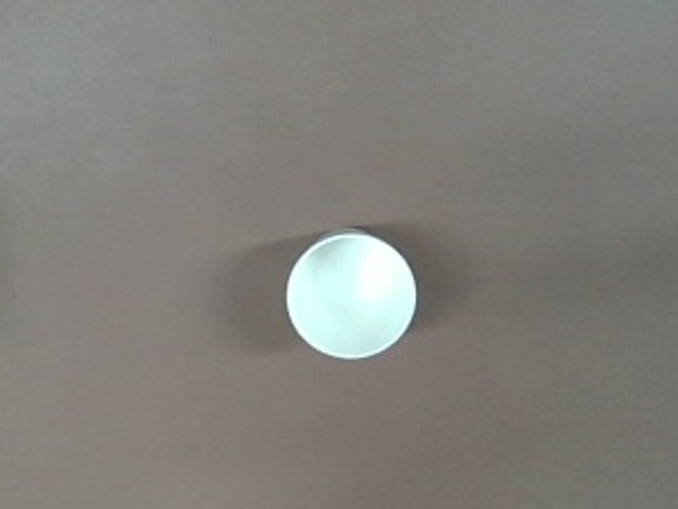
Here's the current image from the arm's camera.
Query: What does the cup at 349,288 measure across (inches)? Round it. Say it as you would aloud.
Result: Three inches.
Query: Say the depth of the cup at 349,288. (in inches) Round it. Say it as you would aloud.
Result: Twenty-two inches.
